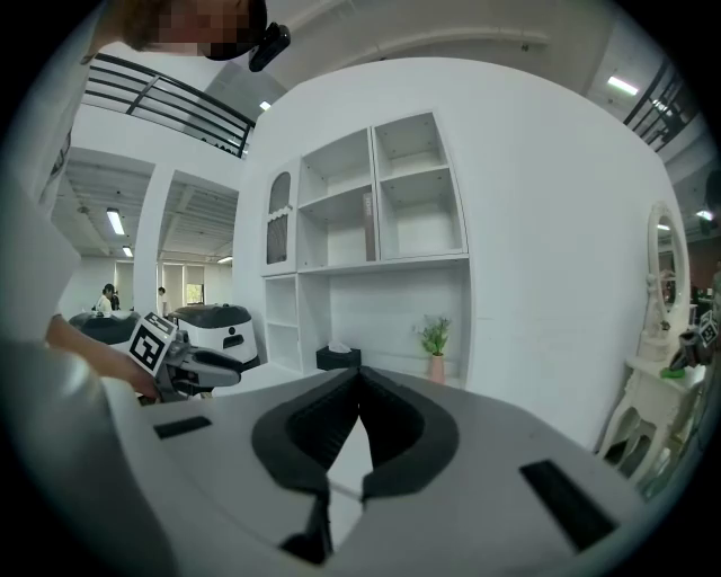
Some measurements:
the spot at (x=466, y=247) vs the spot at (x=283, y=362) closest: the spot at (x=466, y=247)
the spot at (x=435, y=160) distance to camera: 69 cm
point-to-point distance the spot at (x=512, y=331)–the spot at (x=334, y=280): 91 cm
